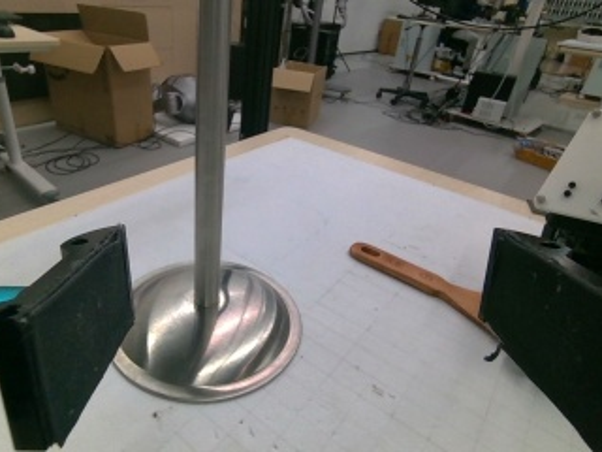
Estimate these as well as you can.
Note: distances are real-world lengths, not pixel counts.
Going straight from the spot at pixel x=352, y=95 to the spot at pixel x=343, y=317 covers 387.1 cm.
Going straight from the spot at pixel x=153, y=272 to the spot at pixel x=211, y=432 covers 15.8 cm.
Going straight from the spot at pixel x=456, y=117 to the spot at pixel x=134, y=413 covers 374.2 cm.
